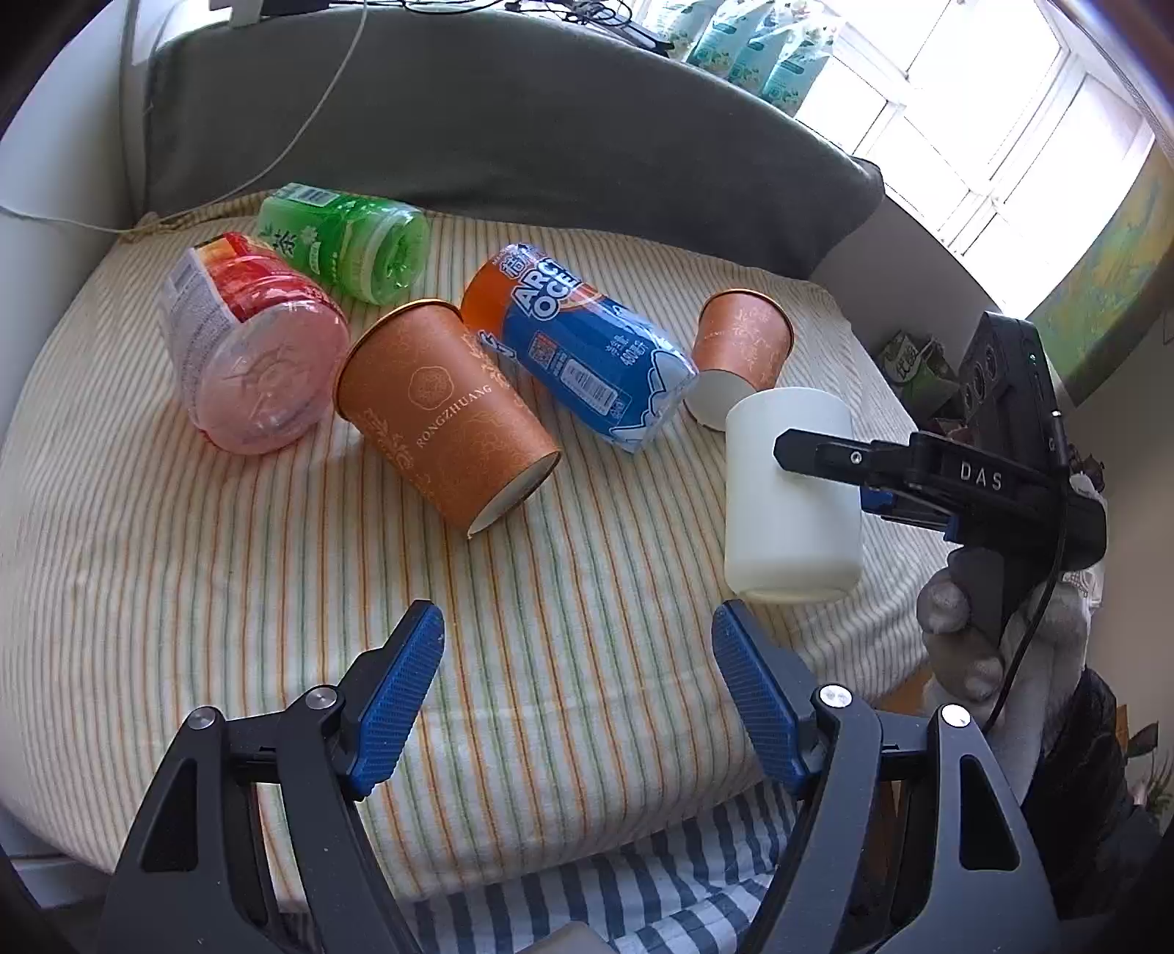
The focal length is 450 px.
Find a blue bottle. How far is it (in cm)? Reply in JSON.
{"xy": [580, 352], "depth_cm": 20.8}
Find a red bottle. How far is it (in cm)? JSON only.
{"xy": [250, 345], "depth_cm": 13.3}
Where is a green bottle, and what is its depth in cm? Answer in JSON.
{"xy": [345, 238], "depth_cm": 20.3}
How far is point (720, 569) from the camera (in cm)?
22.7
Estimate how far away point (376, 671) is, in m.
0.079
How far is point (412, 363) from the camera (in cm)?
15.8
